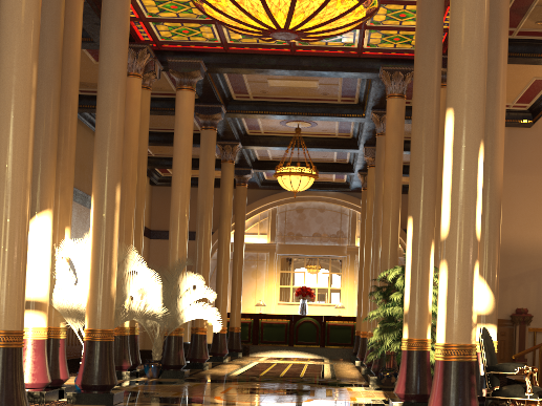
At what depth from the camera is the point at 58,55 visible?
39.0ft

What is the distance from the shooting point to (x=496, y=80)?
448 inches

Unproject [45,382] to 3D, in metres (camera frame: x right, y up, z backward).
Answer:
(-2.72, -2.21, -11.29)

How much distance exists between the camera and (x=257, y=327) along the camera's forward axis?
98.2ft

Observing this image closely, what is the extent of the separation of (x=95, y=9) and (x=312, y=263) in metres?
19.2

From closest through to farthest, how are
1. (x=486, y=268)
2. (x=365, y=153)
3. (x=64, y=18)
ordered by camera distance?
(x=486, y=268)
(x=64, y=18)
(x=365, y=153)

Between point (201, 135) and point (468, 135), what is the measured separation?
44.0 feet

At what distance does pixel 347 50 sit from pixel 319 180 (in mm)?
15549

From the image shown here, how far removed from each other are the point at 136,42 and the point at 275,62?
2.72 m

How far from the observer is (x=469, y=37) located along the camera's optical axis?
798 centimetres

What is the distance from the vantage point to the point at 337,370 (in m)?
21.0

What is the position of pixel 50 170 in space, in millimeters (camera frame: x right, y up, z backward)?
(-2703, 378, -11662)

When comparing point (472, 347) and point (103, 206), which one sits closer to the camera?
point (472, 347)

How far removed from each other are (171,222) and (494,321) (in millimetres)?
7735

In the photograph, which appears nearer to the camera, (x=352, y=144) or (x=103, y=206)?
(x=103, y=206)

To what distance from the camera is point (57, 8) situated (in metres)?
11.9

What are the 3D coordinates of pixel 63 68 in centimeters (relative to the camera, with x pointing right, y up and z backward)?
(-274, 175, -1260)

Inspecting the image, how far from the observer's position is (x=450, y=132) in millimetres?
7949

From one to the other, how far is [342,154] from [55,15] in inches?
651

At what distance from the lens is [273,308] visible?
32900 mm

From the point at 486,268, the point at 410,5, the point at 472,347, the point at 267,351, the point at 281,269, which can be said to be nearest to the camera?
the point at 472,347

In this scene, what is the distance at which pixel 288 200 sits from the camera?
109 feet

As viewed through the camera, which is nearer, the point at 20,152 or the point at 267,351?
the point at 20,152
